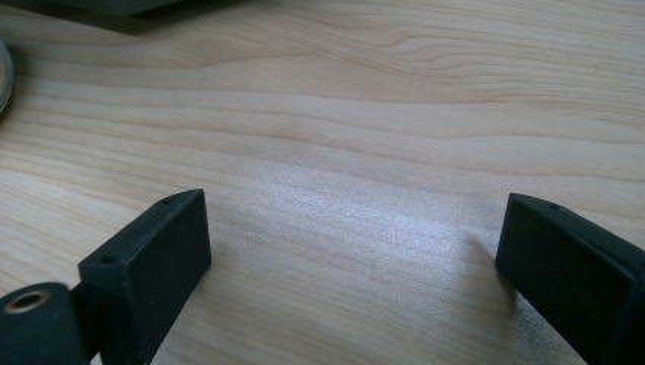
The desk at 381,114 lies at roughly 10.0 centimeters from the camera.
The spot at pixel 301,108 lies at roughly 10.1 centimeters from the camera.
The spot at pixel 554,32 lies at roughly 12.0 centimeters from the camera.
The spot at pixel 615,85 lies at roughly 10.7 centimeters from the camera.
The spot at pixel 539,163 lies at roughly 9.2 centimeters from the camera.
The spot at pixel 429,248 lies at roughly 8.0 centimeters from the camera.
The depth of the spot at pixel 195,131 is 9.7 centimeters.
The range from the camera to the spot at pixel 590,175 is 9.0 centimeters.
